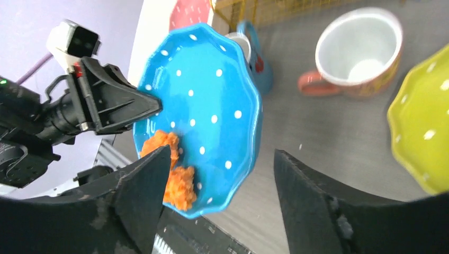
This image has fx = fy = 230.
Which side, right or left, should the arm veer to avoid clipping the mug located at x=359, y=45?
left
Would pulling the mug to the right bring it closer to the centre of the photo?
no
